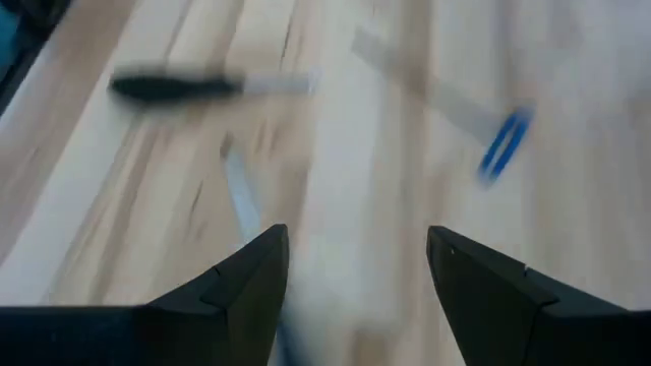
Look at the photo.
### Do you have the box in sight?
No.

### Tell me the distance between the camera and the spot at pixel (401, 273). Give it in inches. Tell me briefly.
It's 9.1 inches away.

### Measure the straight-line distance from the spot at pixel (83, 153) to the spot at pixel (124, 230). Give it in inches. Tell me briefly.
Straight line: 2.7 inches.

